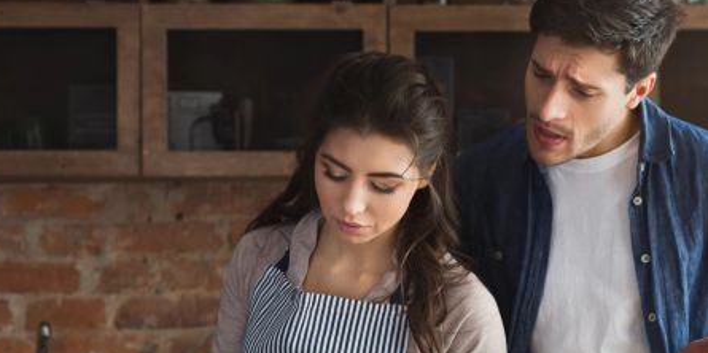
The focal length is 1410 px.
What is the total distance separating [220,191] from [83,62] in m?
0.45

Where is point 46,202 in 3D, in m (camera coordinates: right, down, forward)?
(-0.69, 0.06, 3.20)

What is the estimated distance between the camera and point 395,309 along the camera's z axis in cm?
178

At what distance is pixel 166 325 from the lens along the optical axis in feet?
10.5

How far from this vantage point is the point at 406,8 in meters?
2.89

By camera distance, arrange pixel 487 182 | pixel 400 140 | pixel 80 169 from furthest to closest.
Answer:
pixel 80 169
pixel 487 182
pixel 400 140

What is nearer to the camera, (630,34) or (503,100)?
(630,34)

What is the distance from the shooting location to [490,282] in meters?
1.98

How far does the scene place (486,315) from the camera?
176cm

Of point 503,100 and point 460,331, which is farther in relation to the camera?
point 503,100

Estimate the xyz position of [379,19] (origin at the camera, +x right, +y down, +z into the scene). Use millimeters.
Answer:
(52, -321, 2888)

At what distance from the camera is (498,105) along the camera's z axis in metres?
2.96

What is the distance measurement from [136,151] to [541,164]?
46.5 inches

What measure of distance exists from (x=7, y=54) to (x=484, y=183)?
1.33m

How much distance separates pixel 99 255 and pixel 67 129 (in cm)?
38

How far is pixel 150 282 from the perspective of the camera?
3.21m

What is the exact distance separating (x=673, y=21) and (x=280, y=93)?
1218mm

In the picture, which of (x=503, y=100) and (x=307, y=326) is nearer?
(x=307, y=326)

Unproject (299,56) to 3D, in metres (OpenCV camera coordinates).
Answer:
(-0.11, -0.25, 2.95)

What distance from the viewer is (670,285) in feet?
6.28

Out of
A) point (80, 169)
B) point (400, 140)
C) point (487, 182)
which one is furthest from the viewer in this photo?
point (80, 169)

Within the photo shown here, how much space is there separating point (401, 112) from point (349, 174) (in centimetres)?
10

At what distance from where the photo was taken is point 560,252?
1.94 metres
